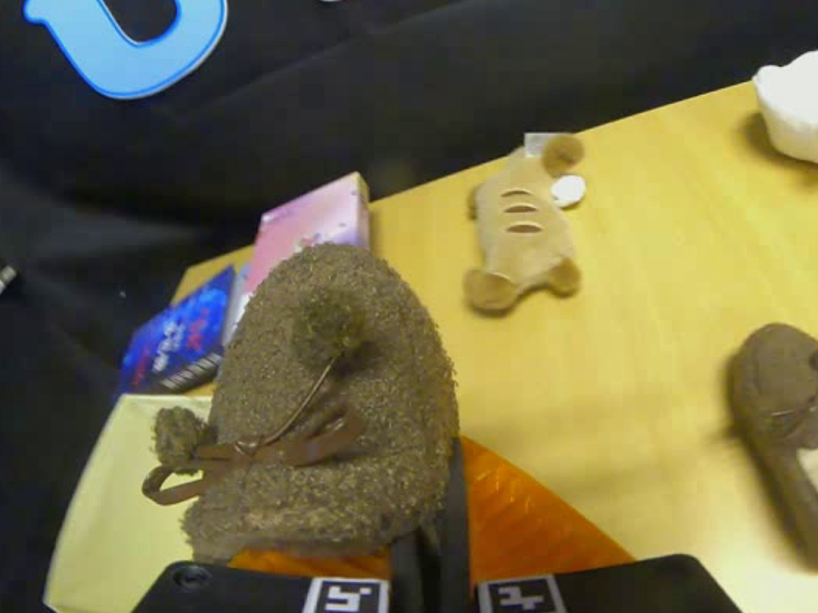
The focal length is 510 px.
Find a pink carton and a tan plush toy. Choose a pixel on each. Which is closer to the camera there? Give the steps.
Pink carton: pixel (323, 218), depth ≈ 61.8 cm
Tan plush toy: pixel (523, 230), depth ≈ 50.1 cm
Depths: 50.1 < 61.8
Answer: tan plush toy
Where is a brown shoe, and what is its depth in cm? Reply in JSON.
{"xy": [806, 416], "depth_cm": 24.2}
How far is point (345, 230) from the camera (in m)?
0.573
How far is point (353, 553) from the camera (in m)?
0.081
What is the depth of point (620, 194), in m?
0.582
